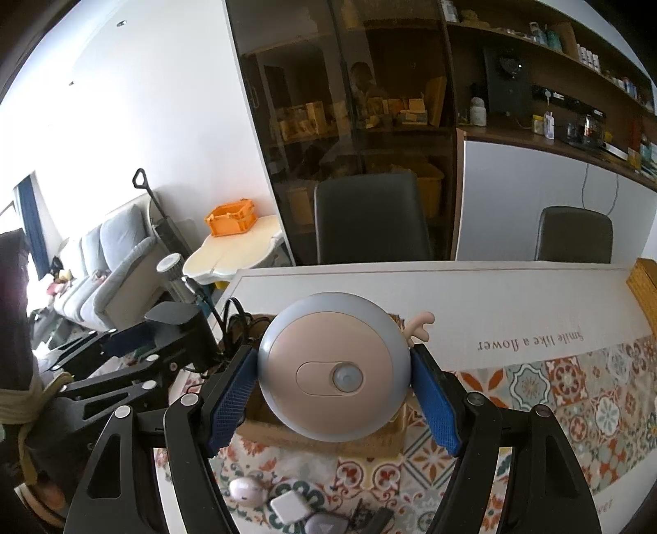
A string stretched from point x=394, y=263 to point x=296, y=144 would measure 30.8 inches.
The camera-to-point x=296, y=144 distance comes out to 40.5 inches.
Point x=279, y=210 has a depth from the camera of 47.2 inches.
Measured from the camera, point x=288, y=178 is 45.3 inches away.
